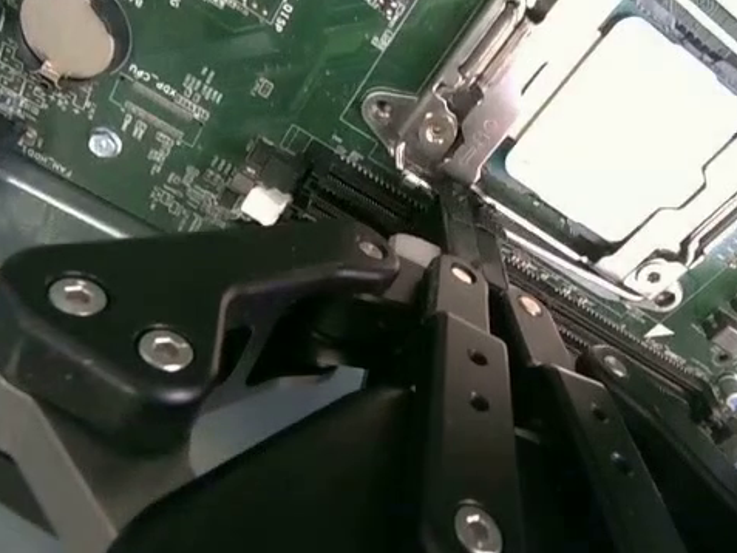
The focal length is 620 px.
In camera coordinates, the cpu at (635, 130) has a depth of 13 cm.
The actual distance between the point at (586, 164) and the point at (652, 487) is close to 8 cm.
The point at (425, 62) appears at a camera distance of 14 cm.
Looking through the camera, the point at (71, 544) is about 7 cm away.
